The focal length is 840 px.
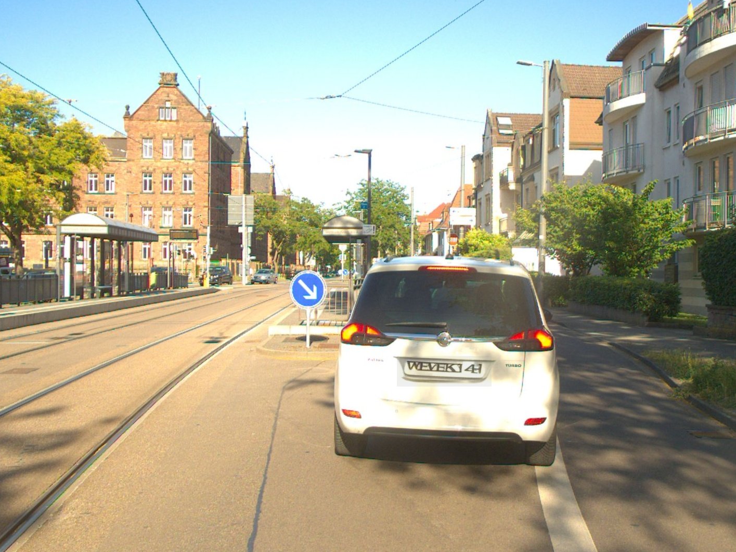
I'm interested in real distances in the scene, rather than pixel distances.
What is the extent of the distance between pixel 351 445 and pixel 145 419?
3.28 metres

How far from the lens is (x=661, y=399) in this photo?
1060 centimetres

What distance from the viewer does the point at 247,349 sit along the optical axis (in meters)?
16.1

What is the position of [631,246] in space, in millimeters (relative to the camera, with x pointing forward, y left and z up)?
(28217, -8986, 966)

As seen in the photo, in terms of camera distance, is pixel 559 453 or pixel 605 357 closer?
pixel 559 453

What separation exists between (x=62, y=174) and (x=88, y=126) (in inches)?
144

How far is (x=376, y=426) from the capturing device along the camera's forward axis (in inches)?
248

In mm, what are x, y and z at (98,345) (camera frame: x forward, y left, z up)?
(16964, 5335, -1315)

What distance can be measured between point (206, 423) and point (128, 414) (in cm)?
104

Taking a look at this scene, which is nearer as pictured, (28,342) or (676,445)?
(676,445)

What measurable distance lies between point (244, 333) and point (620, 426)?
12745 millimetres

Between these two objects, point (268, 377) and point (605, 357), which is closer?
point (268, 377)

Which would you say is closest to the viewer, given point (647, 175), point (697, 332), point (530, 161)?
point (697, 332)

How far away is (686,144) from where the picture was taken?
30.0m

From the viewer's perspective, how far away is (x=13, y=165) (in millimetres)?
60025

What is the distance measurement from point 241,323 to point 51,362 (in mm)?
10123

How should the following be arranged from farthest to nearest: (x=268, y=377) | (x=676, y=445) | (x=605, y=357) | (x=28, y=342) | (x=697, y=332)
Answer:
(x=697, y=332) > (x=28, y=342) > (x=605, y=357) > (x=268, y=377) > (x=676, y=445)

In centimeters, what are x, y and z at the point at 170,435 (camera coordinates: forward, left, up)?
(780, 181, -139)

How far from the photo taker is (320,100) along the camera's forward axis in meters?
21.4

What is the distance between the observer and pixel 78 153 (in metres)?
58.2

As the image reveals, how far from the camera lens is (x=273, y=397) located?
1018 centimetres

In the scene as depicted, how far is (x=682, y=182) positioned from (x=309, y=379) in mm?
23326

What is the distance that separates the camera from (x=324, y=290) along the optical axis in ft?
49.5
